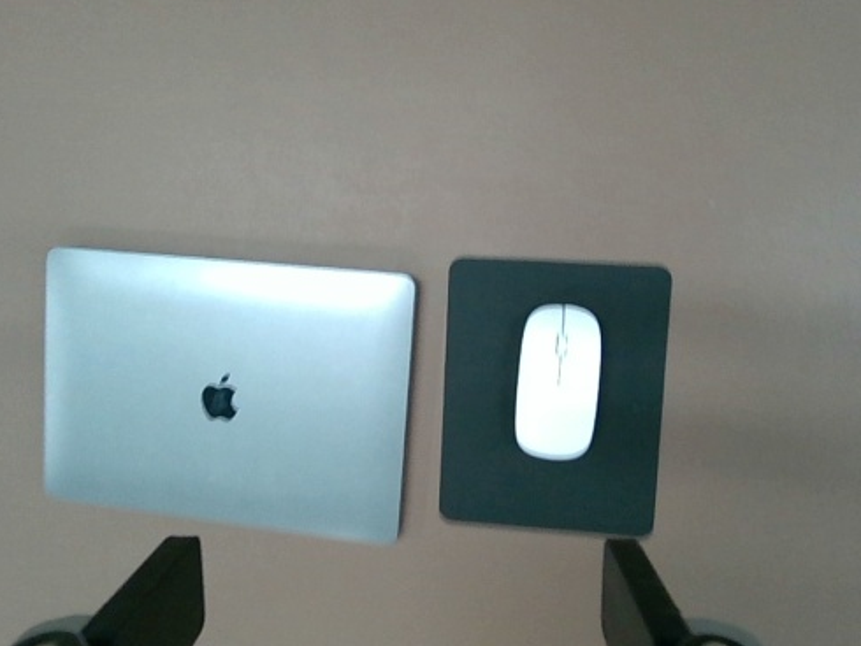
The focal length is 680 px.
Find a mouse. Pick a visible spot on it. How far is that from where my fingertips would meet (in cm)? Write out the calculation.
Where the fingertips would meet: pixel (402, 573), depth ≈ 16.4 cm
Mouse: pixel (563, 343), depth ≈ 50.0 cm
Ahead = object depth - fingertip depth = 50.0 - 16.4 = 33.6 cm
Right of the fingertips ≈ 9.7 cm
Down from the fingertips ≈ -4.3 cm
Total distance = √(ahead² + right² + down²) = √(33.6² + 9.7² + (-4.3)²) = 35.2 cm
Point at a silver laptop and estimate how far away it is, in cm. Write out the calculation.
Location: (222, 388)
Edges: (213, 520), (233, 261)
Span in pixels = √((233 - 213)² + (520 - 261)²) = 260 px
Real span ≈ 21.3 cm
Depth = focal length · real span / span in pixels = 680 · 21.3 / 260 = 55.7 cm
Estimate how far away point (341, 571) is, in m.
0.551
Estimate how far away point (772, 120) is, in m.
0.481
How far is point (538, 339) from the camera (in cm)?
50.3
